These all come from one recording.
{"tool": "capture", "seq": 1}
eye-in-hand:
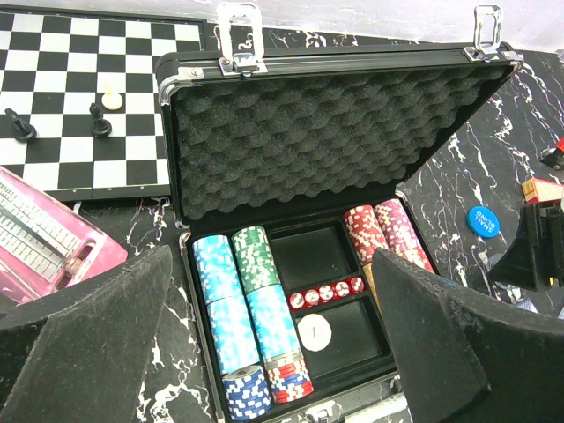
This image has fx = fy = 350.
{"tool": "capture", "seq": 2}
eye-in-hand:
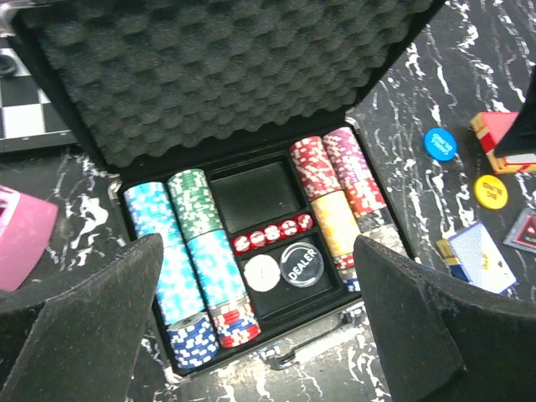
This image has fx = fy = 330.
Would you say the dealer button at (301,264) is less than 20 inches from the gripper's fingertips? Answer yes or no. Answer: yes
